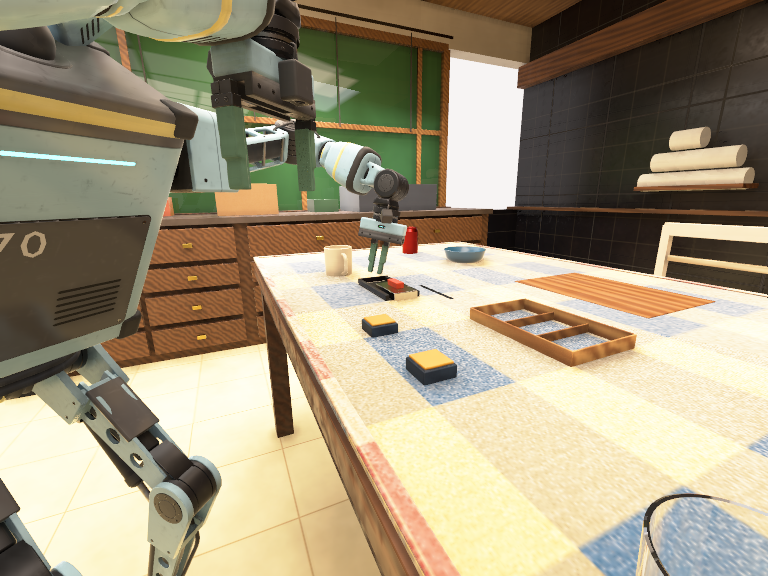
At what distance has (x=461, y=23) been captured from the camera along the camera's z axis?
3.253 m

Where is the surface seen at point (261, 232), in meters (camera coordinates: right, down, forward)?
(-0.800, -0.362, 2.255)

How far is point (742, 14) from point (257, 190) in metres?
3.320

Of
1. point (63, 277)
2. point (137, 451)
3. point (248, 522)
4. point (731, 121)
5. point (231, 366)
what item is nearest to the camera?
point (63, 277)

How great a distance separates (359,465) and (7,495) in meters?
0.579

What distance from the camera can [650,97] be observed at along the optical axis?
2.690m

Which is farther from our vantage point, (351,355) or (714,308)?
(714,308)

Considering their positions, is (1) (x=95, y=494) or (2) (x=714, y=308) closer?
(2) (x=714, y=308)

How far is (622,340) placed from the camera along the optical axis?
50.8 centimetres

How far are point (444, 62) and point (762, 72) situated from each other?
2.248 meters

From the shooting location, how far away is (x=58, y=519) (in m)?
1.115

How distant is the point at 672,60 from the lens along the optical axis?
2536mm

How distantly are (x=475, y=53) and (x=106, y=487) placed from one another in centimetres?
414.9

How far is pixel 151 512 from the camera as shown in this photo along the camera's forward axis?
66.6 centimetres

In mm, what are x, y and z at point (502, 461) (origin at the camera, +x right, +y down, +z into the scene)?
(105, 153, 305)

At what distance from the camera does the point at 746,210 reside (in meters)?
2.269

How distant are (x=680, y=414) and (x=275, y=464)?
1332 millimetres

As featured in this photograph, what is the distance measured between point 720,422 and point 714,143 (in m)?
3.016

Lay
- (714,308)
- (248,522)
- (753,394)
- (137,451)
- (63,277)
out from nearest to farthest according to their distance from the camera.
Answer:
(753,394), (63,277), (137,451), (714,308), (248,522)

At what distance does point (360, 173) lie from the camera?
0.838m

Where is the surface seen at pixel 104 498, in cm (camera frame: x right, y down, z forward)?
(-96.5, 72.7, 119.2)

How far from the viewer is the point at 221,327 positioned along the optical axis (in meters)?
2.283
